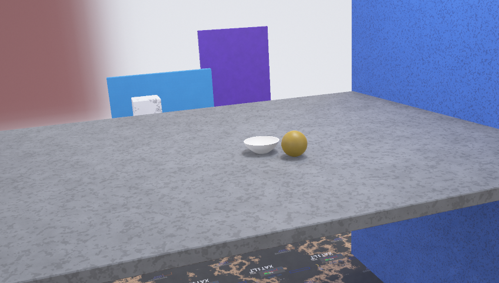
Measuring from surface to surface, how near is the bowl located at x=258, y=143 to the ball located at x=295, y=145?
2 cm
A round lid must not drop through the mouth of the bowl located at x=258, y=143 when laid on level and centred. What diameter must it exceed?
9 cm
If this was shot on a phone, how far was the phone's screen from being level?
75°
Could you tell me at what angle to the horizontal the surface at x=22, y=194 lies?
0°
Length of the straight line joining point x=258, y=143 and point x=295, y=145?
16 cm
